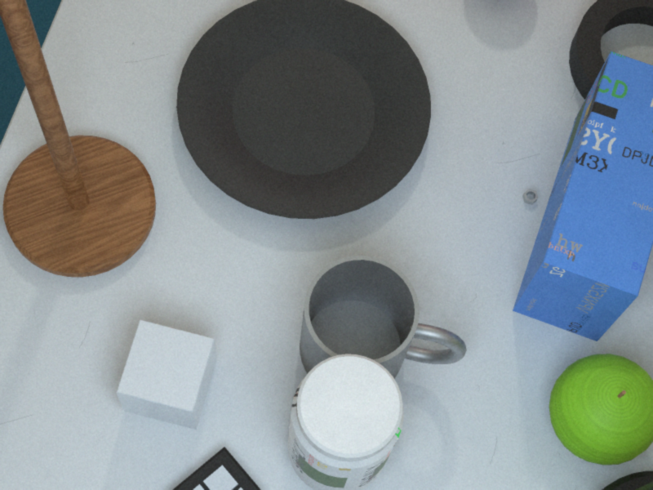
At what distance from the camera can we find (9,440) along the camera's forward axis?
796 mm

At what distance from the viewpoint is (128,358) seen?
769 millimetres

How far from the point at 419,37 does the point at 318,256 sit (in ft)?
0.654

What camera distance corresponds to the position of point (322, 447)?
687mm

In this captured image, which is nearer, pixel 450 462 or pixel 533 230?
pixel 450 462

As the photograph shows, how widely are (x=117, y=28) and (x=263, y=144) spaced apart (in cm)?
14.9

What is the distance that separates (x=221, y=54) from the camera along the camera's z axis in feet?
2.949

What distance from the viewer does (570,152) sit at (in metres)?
0.841

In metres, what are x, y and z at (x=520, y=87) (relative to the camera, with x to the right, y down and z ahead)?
(0.148, -0.120, 0.916)

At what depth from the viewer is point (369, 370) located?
704 millimetres

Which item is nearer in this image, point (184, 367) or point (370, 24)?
point (184, 367)

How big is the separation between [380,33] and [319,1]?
5.4 centimetres

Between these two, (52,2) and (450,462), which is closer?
(450,462)

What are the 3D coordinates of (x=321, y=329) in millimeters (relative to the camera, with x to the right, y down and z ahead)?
(-4, 59, 832)

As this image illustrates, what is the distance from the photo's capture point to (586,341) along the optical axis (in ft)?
2.768

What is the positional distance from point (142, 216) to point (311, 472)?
0.739 ft

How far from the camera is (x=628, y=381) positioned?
30.14 inches
